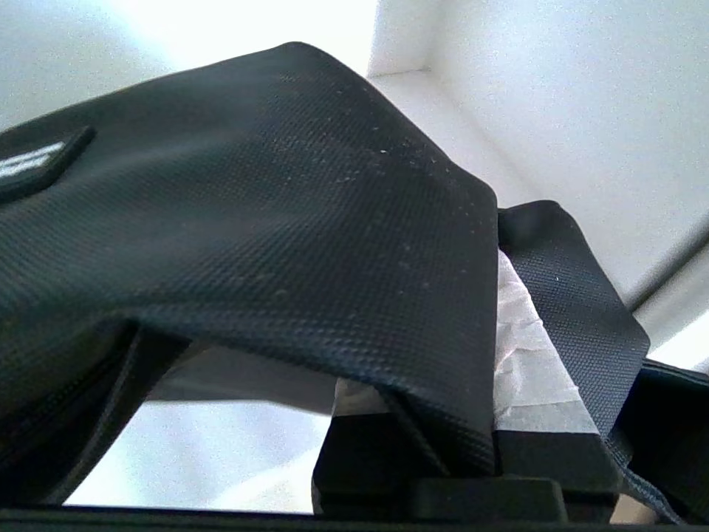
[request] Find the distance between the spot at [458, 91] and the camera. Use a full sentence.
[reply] The estimated depth of the spot at [458, 91] from the camera is 76.1 centimetres.
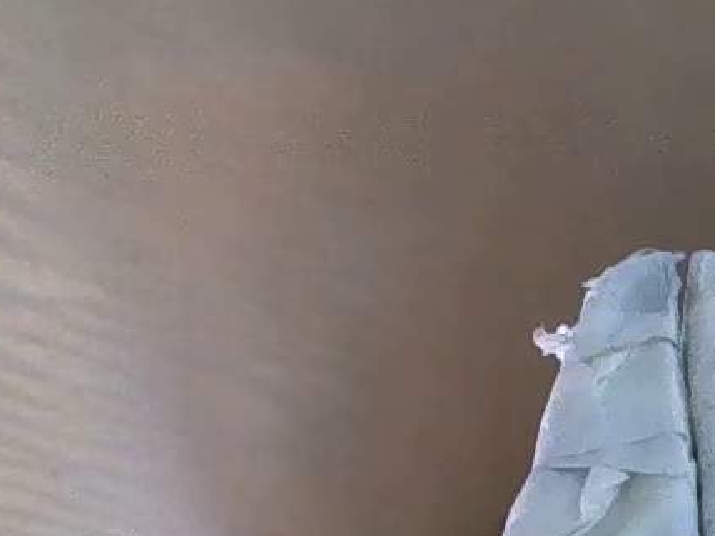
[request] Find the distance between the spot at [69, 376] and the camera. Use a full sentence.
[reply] The estimated depth of the spot at [69, 376] from the camera is 58.7 centimetres.
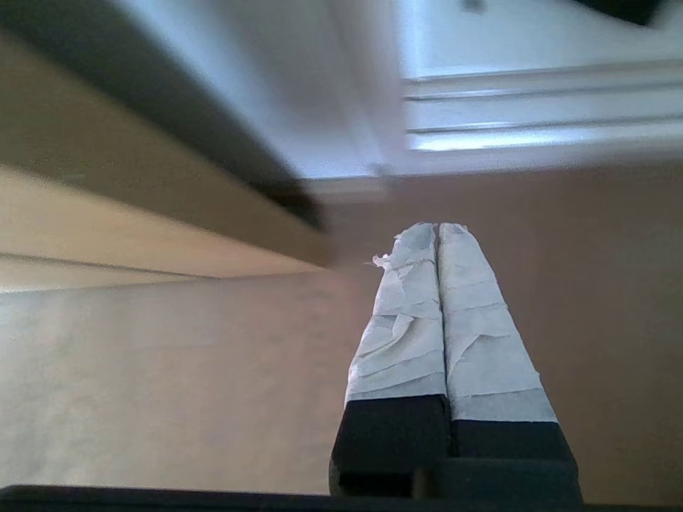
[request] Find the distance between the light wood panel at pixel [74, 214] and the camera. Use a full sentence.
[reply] The estimated depth of the light wood panel at pixel [74, 214] from the camera is 22.6 centimetres.
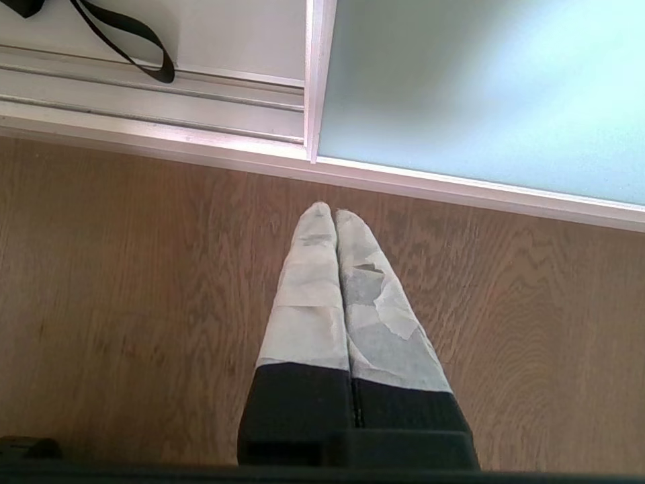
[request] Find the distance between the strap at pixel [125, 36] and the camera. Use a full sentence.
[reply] The estimated depth of the strap at pixel [125, 36] from the camera is 51.4 centimetres.
